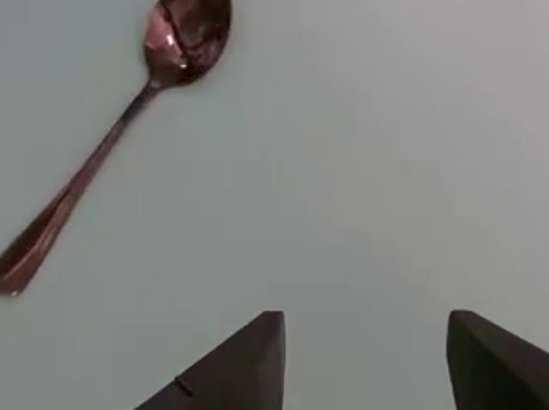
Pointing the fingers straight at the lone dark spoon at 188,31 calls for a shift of 77 millimetres left and 59 millimetres up.
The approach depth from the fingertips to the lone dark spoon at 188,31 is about 189 millimetres.
